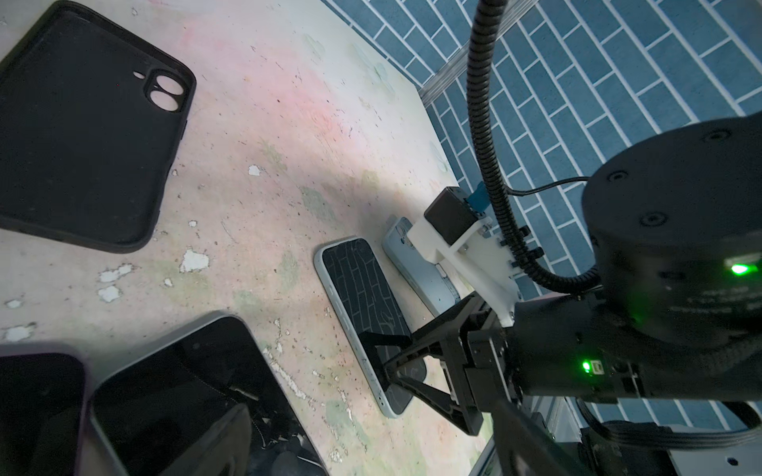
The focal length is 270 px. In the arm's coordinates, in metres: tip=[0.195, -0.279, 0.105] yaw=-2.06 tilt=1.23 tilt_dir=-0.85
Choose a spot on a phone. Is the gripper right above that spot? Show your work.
Phone: pixel (350, 273)
Spot straight below the gripper: (245, 433)
Gap right in the picture ≈ 0.061 m
Gap up in the picture ≈ 0.118 m
Picture right, in the arm's axes = (cos(yaw), sin(yaw)) = (cos(-2.06), sin(-2.06)) = (-0.470, -0.883)
Picture up, in the arm's axes = (-sin(yaw), cos(yaw)) = (0.883, -0.470)
Move = gap right × picture right + gap up × picture up = 0.061 × (-0.470, -0.883) + 0.118 × (0.883, -0.470) = (0.076, -0.109) m
Goal = tip + move = (0.195, -0.279) + (0.076, -0.109) = (0.271, -0.388) m
Length of the move = √(0.076² + (-0.109)²) = 0.133 m
Lined up (within 0.02 m)? 0.133 ≥ 0.02, so no
